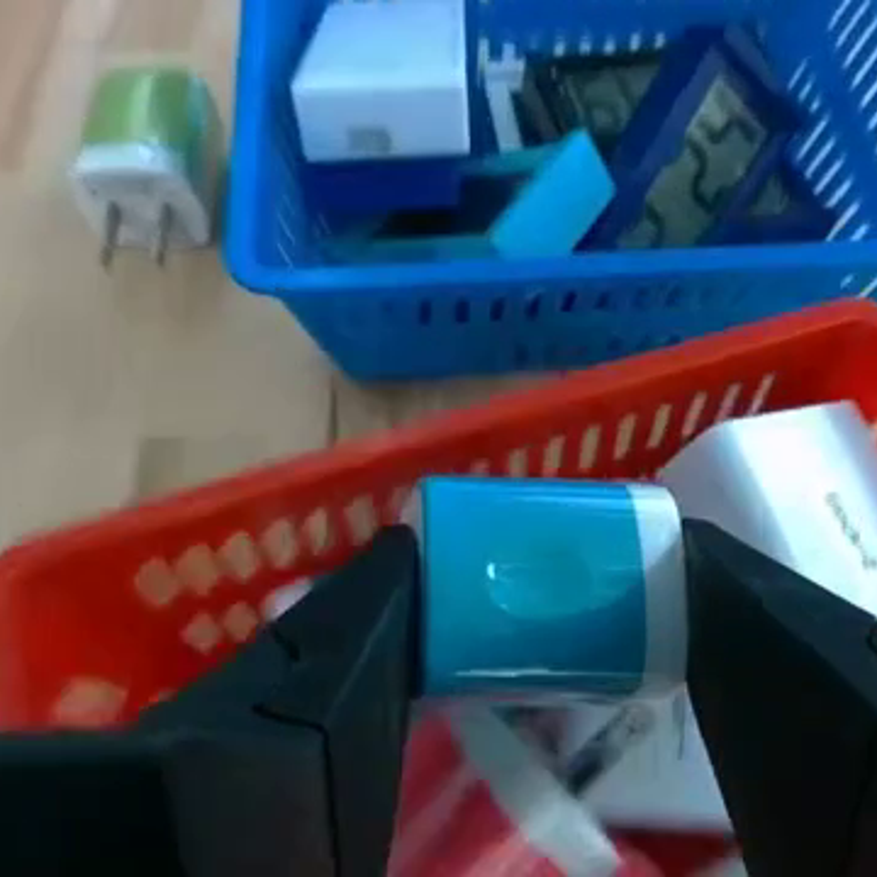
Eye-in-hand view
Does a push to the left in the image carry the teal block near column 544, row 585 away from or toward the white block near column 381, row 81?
Toward.
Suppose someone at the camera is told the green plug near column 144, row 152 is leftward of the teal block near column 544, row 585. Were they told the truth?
Yes.
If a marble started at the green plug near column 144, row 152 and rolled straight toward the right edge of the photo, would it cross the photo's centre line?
Yes.
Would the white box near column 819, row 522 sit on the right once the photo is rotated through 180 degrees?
No.
